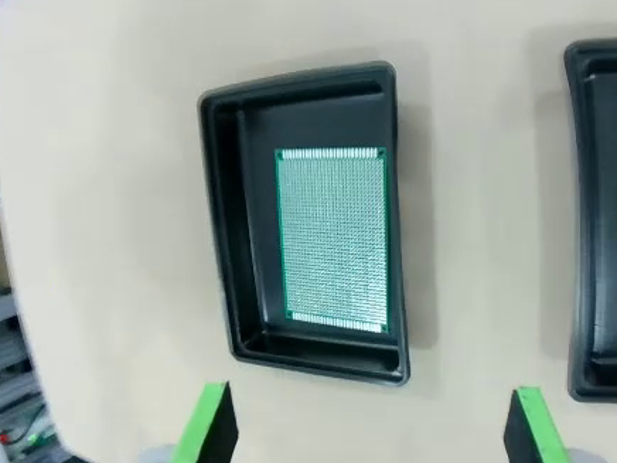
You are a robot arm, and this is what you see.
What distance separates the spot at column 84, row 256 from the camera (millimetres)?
About 481 mm.
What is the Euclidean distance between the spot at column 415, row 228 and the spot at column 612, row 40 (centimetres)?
About 15.9 cm.
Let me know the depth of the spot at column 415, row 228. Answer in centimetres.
About 30.3 cm.
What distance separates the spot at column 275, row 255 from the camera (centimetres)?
About 35.7 cm.
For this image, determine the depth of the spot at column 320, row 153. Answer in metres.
About 0.324 m.
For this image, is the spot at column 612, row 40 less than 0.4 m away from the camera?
Yes.
